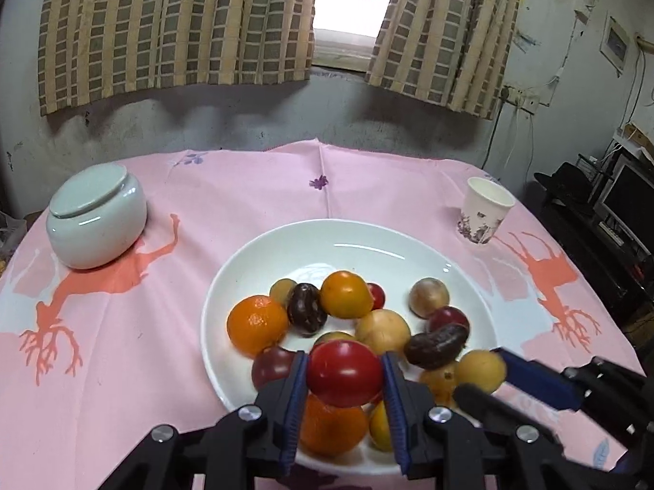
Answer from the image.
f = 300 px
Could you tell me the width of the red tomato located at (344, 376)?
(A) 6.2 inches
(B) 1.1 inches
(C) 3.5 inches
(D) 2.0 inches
B

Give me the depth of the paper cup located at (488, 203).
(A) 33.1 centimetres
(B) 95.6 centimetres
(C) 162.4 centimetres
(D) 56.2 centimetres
A

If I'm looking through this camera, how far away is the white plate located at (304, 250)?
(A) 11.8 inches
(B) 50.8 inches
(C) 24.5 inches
A

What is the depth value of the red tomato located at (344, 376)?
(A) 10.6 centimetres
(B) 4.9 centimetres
A

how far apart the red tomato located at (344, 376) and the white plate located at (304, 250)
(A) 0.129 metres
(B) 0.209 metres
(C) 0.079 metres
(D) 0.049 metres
B

